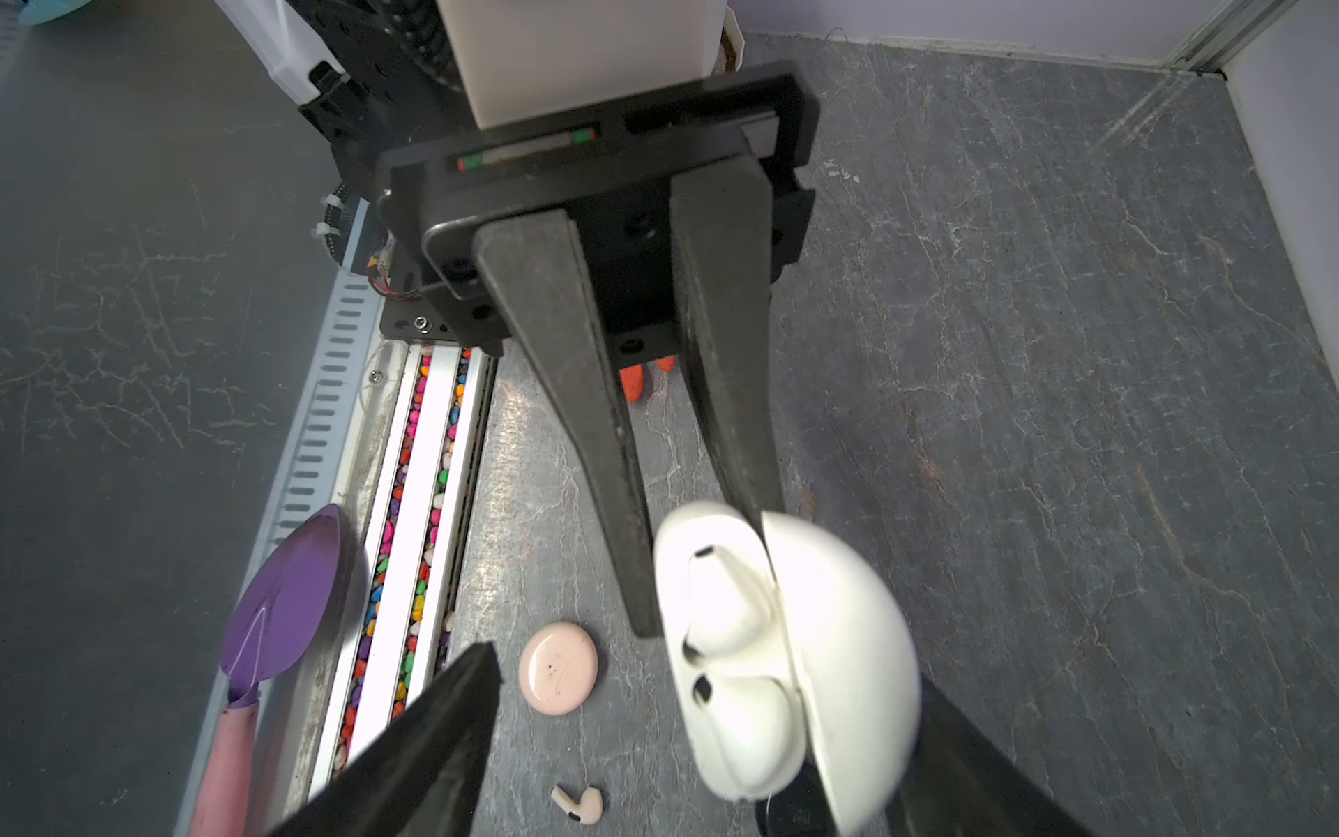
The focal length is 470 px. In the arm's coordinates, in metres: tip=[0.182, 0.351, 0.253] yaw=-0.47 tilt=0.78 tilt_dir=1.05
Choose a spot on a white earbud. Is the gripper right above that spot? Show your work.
White earbud: at (588, 809)
Going straight down, the gripper lands at: (671, 669)
Offset right in the picture ~ -0.038 m
Offset up in the picture ~ -0.113 m
Picture right, in the arm's axes = (cos(yaw), sin(yaw)) = (cos(-0.47), sin(-0.47)) = (0.892, -0.453)
Picture up, in the arm's axes = (-sin(yaw), cos(yaw)) = (0.453, 0.892)
Move = offset right * picture right + offset up * picture up = -0.038 * (0.892, -0.453) + (-0.113) * (0.453, 0.892) = (-0.085, -0.084) m
New position = tip + move = (0.182, 0.351) + (-0.085, -0.084) = (0.097, 0.267) m
Length of the move = sqrt((-0.085)**2 + (-0.084)**2) = 0.120 m
Lined up (within 0.02 m)? 0.120 >= 0.02, so no
